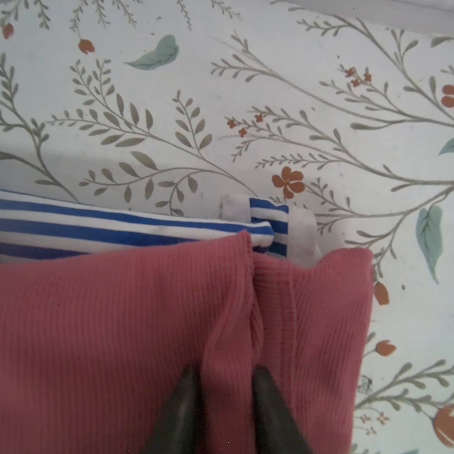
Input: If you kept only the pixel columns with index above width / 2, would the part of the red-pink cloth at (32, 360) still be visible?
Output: no
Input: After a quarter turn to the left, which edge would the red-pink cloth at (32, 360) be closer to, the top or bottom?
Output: bottom
